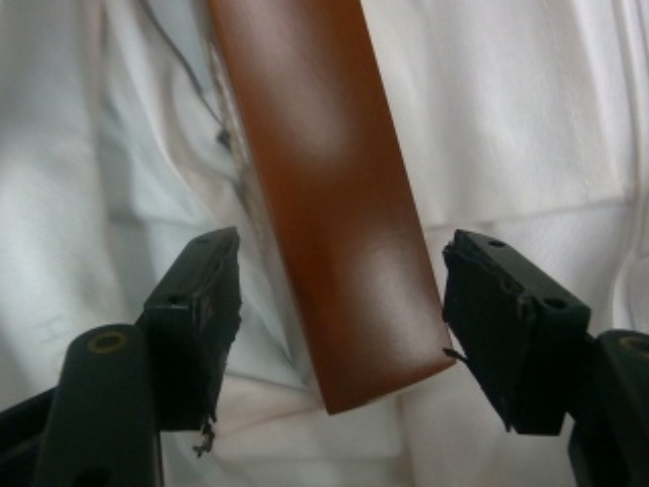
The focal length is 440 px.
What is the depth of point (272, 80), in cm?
13.6
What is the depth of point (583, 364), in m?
0.070
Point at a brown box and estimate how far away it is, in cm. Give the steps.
Location: (327, 153)
Opposite edges: (269, 208), (404, 169)
Size in pixels = sqrt((404 - 269)**2 + (208 - 169)**2) = 141 px
Physical size ~ 4.6 cm
Depth = focal length * physical size / size in pixels = 440 * 4.6 / 141 = 14.4 cm
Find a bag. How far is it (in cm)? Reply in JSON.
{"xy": [528, 122], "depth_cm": 17.2}
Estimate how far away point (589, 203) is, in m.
0.172
